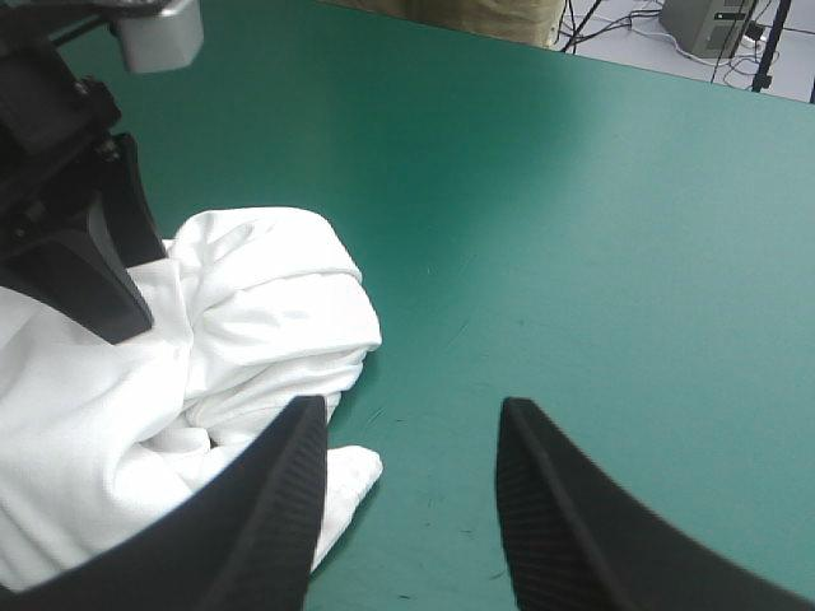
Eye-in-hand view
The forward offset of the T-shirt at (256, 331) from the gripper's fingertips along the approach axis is 0.196 m.
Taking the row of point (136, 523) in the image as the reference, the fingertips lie above it.
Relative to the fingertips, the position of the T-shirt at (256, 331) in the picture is higher.
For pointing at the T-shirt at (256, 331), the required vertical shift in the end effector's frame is down.
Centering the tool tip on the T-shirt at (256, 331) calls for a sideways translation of 0.080 m to the left.
